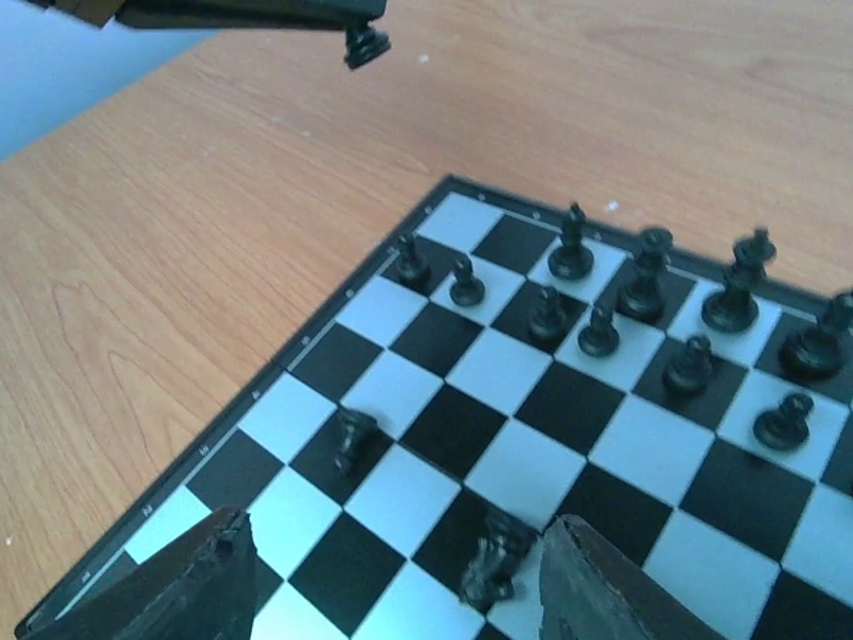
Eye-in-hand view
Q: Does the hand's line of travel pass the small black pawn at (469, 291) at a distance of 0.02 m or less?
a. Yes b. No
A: b.
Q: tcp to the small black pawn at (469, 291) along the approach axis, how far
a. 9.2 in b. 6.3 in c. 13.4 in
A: b.
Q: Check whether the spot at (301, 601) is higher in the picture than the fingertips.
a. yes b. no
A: b.
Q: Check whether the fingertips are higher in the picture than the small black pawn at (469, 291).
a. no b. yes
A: a.
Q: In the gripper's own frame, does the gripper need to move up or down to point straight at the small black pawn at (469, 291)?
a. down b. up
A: a.
